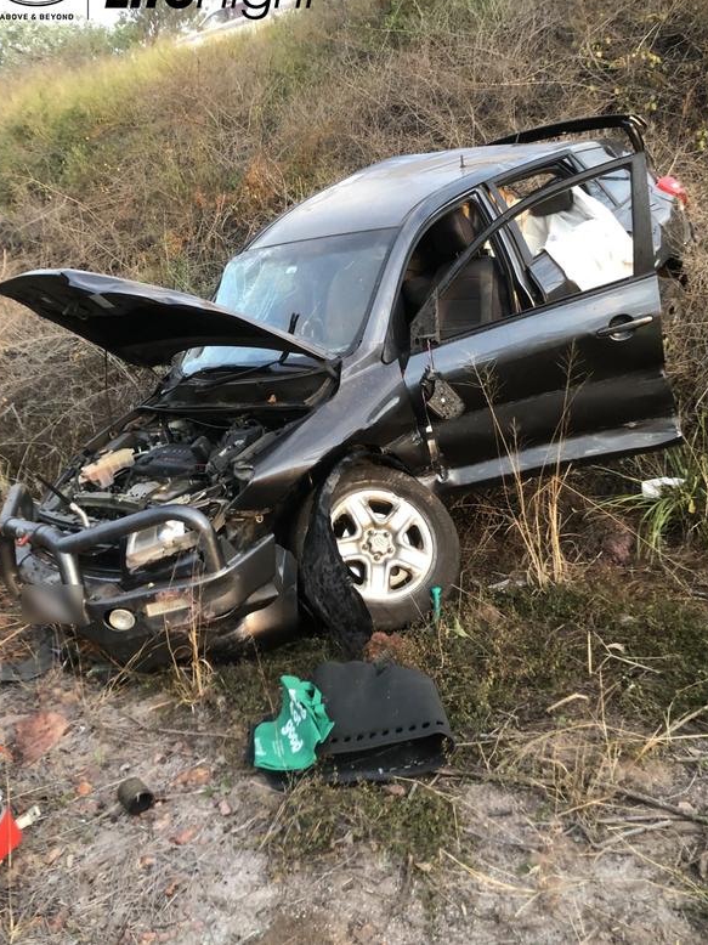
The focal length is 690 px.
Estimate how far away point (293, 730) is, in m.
2.451
